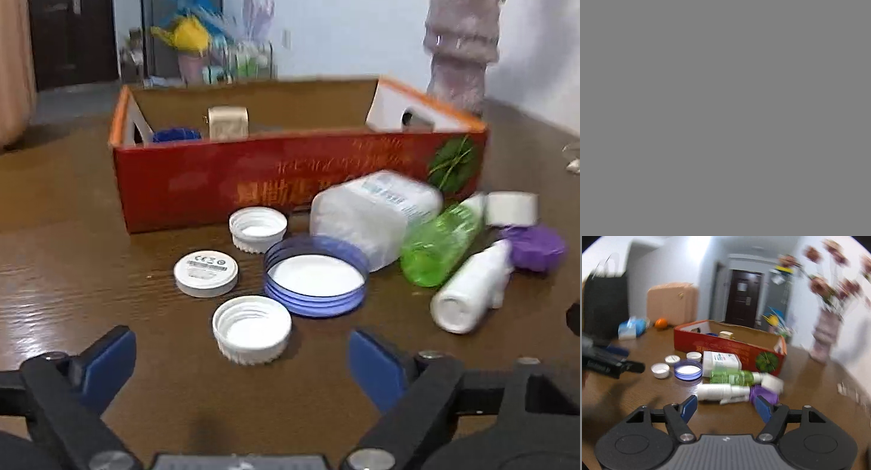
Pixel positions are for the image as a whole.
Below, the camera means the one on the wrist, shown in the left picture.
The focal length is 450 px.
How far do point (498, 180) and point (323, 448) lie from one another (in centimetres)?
37.8

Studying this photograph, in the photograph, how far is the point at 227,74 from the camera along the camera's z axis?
2.05 metres

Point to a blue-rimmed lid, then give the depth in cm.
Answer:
(315, 274), 27.8 cm

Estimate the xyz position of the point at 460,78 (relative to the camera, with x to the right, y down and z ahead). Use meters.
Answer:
(0.286, -0.253, 0.663)

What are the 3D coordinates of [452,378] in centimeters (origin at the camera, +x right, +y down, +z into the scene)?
(3.7, 3.2, 9.1)

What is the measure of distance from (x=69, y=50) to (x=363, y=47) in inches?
149.17

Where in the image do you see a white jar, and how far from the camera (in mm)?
[374,208], 287 mm

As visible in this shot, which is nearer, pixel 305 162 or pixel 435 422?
pixel 435 422

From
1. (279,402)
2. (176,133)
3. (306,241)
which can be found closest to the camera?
(279,402)

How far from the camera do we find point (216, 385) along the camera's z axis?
207mm

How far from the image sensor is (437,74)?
68.9cm

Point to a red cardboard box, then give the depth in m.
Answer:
(299, 178), 0.337 m

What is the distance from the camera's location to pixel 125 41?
13.315ft

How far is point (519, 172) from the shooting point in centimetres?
48.0

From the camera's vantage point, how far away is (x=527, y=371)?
89mm

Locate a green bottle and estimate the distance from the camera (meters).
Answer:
[443, 243], 0.279 meters

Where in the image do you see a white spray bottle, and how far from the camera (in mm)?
(472, 287), 242 mm

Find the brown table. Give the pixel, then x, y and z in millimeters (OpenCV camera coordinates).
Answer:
(7,278), at (-193, 32, 262)

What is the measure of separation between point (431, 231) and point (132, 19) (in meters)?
4.62

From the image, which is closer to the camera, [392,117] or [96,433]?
[96,433]

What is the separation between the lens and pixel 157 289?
0.883ft

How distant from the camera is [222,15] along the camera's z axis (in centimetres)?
272.8

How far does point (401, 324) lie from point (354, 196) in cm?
9.3
